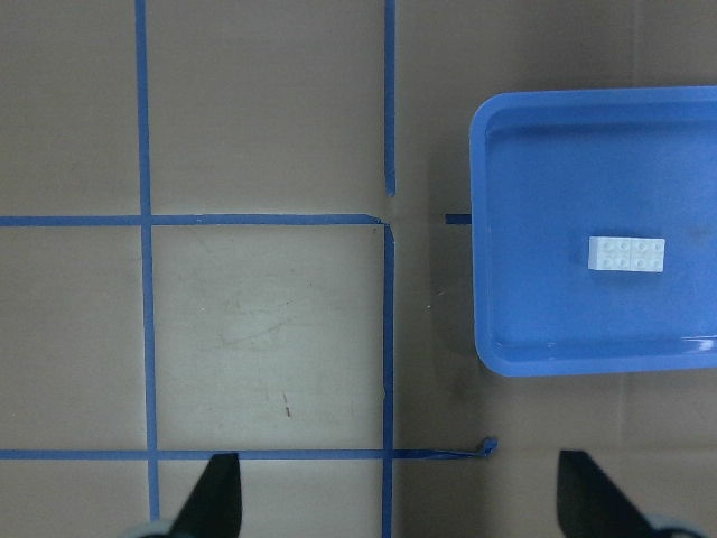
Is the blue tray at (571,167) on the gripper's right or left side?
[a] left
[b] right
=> b
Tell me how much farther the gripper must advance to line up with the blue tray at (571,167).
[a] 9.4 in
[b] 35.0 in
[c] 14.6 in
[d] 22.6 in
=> c
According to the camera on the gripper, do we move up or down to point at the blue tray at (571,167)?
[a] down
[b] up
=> b
